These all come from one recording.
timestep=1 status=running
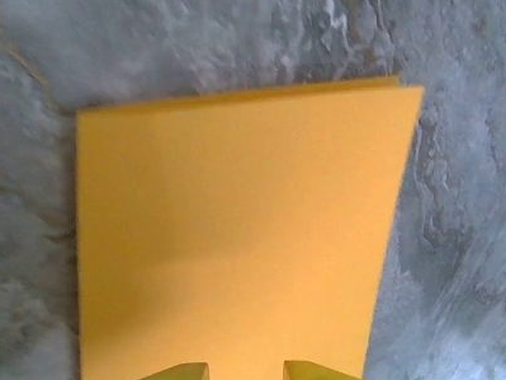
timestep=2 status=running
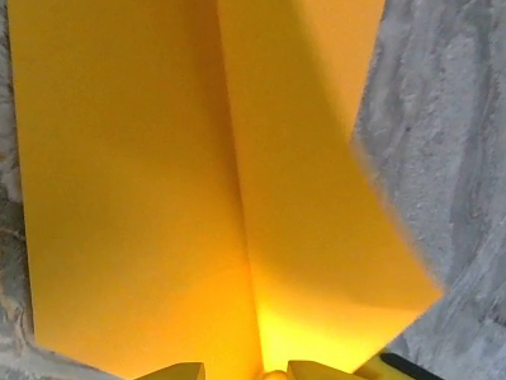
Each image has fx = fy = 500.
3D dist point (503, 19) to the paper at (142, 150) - 0.169m
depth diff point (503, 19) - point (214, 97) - 0.092m
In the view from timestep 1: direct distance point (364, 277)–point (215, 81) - 0.094m
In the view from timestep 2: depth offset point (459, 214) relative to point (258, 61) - 0.141m
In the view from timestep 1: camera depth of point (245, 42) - 0.096m
